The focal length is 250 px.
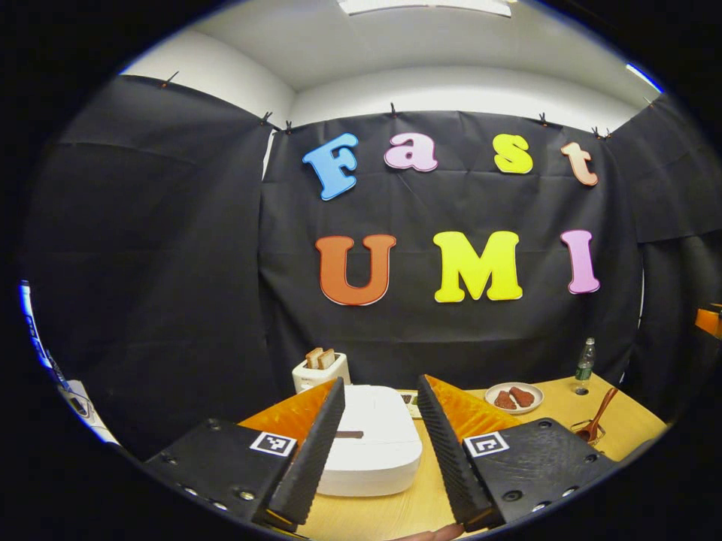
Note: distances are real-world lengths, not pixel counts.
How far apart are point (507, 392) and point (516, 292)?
392mm

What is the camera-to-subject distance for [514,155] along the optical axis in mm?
719

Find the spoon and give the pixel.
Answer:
(592,428)

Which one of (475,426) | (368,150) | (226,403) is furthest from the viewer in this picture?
(368,150)

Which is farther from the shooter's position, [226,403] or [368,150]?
[368,150]

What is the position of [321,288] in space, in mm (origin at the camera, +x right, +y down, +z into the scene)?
(-147, 77, 879)

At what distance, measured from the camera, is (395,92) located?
3.039ft

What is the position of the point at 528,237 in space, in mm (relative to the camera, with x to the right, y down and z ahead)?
(598, -141, 706)

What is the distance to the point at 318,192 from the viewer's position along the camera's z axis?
3.051 ft

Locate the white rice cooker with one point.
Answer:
(374, 439)

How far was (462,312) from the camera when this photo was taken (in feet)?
2.468

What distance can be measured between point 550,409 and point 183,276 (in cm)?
120.5

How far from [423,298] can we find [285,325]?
0.550 m

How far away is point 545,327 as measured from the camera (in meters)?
0.647

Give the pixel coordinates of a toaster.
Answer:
[317,376]

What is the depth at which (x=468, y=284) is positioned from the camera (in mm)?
756

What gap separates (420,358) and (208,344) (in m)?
0.751

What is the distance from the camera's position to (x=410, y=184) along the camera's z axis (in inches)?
33.39

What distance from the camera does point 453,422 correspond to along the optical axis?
0.248ft

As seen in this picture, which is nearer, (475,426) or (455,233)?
(475,426)
